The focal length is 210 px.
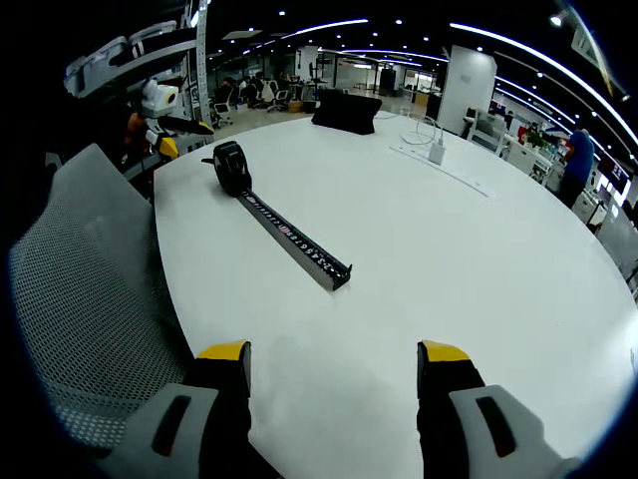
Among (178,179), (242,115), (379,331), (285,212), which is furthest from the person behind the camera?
(242,115)

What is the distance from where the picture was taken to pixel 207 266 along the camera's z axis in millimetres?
226

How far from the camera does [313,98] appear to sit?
3.972m

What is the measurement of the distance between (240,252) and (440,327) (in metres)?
0.242

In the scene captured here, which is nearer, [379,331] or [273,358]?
[273,358]

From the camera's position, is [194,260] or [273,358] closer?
[273,358]

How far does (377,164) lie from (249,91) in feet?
17.765

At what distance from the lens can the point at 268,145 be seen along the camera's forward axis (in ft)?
1.693

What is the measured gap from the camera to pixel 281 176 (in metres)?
0.383

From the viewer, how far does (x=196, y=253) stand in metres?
0.239

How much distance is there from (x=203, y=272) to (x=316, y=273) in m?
0.136

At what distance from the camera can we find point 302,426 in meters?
0.120

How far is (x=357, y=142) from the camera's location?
1.790 feet

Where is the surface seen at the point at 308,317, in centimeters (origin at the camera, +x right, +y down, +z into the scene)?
(-1.8, 6.8, 19.1)

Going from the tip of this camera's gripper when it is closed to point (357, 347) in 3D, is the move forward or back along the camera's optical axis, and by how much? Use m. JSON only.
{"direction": "forward", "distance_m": 0.047}

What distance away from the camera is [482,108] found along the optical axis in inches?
127.95

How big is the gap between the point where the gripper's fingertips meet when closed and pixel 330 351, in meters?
0.054

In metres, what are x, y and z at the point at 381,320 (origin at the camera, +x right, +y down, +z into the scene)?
(0.052, 0.073, 0.191)

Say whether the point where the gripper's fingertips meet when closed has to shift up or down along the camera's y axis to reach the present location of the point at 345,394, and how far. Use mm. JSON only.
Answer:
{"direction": "down", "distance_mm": 60}

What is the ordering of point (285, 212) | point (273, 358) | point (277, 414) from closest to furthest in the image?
1. point (277, 414)
2. point (273, 358)
3. point (285, 212)

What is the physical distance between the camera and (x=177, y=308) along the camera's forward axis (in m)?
0.183

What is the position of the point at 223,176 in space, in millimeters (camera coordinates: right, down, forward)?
(-179, -119, 319)

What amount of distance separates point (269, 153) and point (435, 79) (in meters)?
6.229

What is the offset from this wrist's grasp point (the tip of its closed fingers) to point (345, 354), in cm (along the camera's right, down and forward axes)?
(1.1, 3.4, 4.2)

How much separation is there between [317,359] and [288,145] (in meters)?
0.515

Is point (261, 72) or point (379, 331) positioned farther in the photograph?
point (261, 72)

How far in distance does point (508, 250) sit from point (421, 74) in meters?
6.500
